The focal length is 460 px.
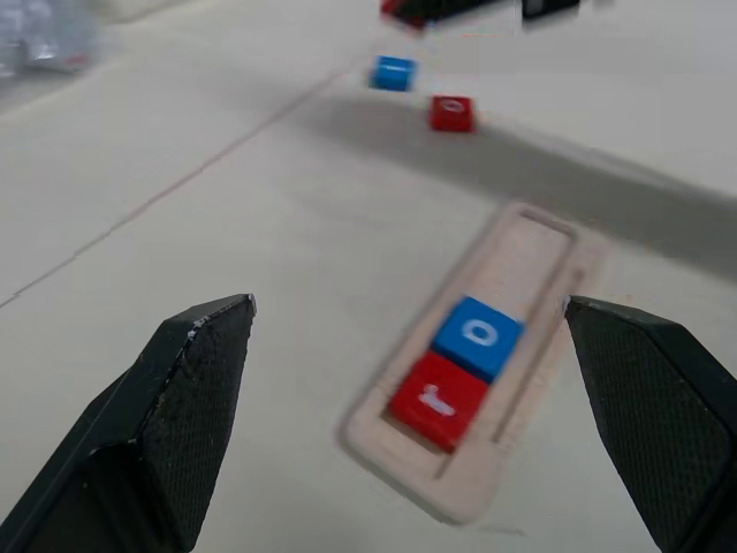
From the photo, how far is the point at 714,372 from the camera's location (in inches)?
2.57

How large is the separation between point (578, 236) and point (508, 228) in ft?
0.13

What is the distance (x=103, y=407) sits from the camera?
2.41 inches

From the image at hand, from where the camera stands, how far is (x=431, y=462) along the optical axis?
171 millimetres

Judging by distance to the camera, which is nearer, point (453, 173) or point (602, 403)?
point (602, 403)

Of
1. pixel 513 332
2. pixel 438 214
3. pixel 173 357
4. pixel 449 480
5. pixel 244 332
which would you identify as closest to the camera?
pixel 173 357

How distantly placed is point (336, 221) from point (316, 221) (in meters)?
0.01

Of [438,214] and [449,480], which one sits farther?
[438,214]

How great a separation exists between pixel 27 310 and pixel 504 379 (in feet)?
0.71

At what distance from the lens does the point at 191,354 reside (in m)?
0.07

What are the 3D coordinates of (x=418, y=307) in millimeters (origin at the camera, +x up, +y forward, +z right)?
(-14, 217, 24)

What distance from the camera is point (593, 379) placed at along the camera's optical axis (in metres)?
0.09

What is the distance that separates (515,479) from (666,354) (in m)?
0.12

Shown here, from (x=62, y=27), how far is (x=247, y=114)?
0.424 ft

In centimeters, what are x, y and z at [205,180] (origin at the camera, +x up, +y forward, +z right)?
(5.7, 26.6, -9.6)

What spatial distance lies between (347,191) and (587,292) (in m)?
0.14

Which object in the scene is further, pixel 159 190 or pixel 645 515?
pixel 159 190

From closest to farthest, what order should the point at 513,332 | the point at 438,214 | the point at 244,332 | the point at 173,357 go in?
the point at 173,357 → the point at 244,332 → the point at 513,332 → the point at 438,214

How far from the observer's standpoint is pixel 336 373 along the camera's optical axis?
0.19 metres

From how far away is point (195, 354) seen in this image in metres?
0.07

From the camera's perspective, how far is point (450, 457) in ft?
0.56

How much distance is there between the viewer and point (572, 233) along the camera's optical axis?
0.25 metres

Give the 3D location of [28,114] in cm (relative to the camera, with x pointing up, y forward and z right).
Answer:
(10.9, 29.9, -22.7)
